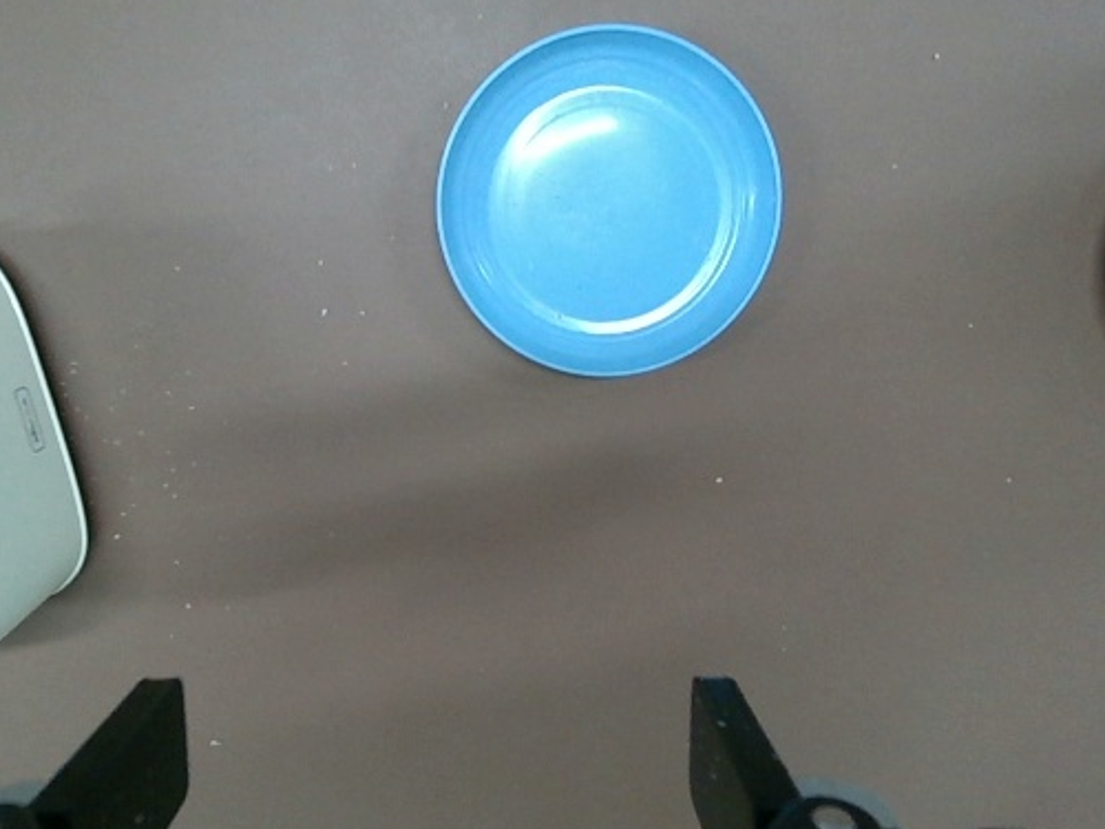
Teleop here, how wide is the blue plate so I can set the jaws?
About 198 mm, judging by the image.
